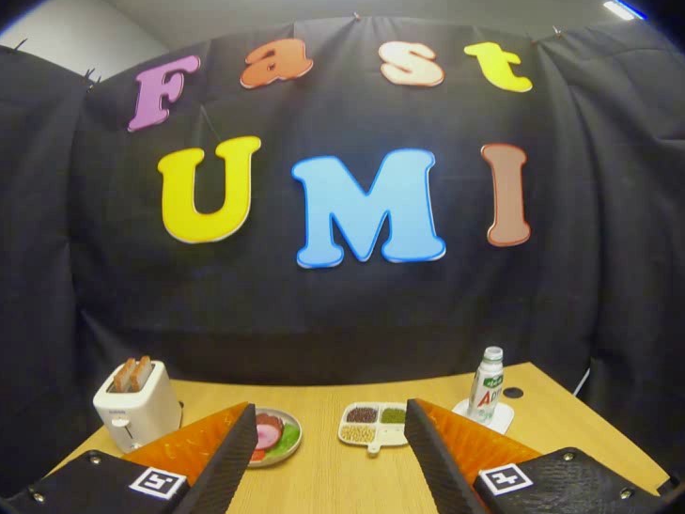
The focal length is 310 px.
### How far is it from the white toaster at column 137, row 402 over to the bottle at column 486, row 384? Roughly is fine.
62 centimeters

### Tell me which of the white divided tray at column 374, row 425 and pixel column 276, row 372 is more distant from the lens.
pixel column 276, row 372

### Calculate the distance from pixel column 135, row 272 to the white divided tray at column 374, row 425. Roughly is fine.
73 centimeters

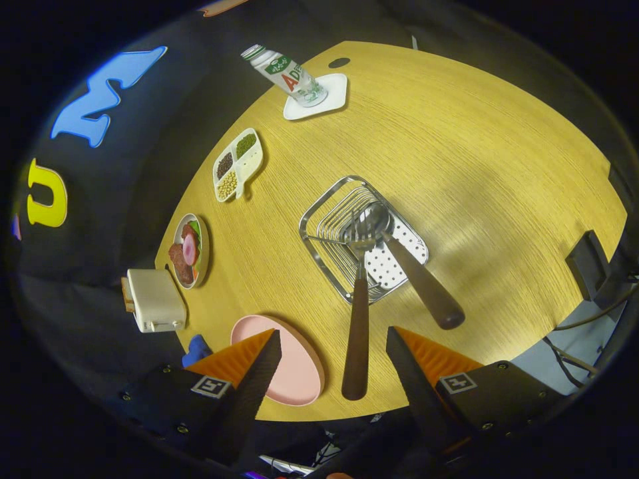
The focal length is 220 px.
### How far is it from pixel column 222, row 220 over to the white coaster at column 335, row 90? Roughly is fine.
37 centimeters

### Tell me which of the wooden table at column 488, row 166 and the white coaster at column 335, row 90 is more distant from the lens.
the white coaster

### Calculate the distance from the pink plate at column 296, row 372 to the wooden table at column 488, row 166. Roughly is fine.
43 centimeters

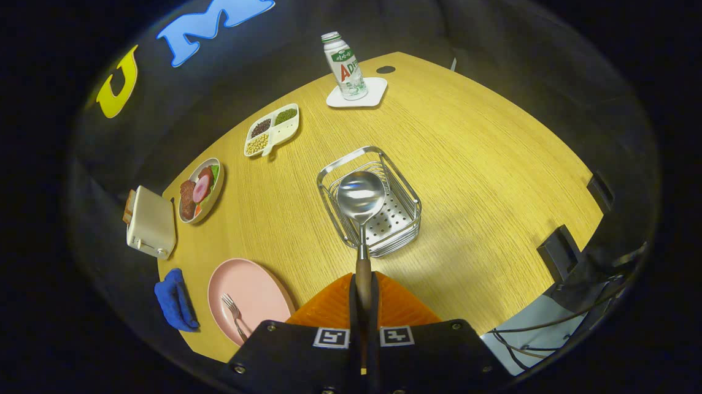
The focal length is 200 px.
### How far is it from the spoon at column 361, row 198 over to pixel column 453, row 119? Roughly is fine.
27 centimeters

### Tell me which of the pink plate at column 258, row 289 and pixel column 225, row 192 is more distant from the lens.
pixel column 225, row 192

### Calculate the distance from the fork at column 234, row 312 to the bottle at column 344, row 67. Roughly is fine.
56 centimeters

